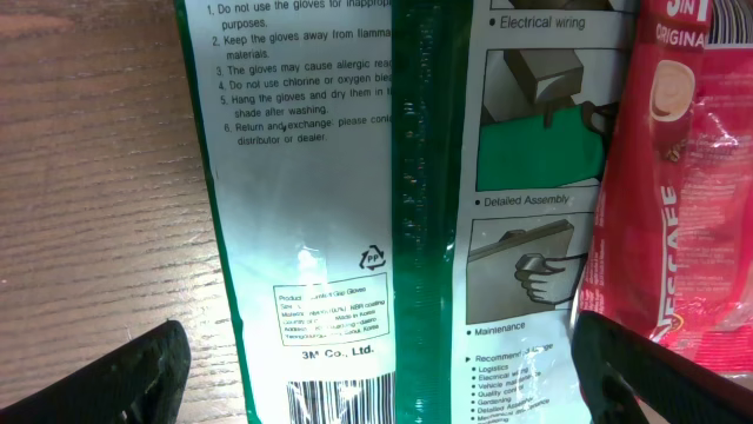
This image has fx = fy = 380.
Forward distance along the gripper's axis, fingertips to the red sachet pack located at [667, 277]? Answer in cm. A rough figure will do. about 2cm
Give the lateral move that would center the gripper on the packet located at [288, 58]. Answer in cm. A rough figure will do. 2cm left
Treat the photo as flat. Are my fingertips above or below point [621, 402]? above
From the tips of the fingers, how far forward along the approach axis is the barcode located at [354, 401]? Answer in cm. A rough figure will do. about 2cm
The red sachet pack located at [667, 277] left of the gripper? no
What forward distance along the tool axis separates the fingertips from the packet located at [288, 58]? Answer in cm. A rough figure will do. about 3cm
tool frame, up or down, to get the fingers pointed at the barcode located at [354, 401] down
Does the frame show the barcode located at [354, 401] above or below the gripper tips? below
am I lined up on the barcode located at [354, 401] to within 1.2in no
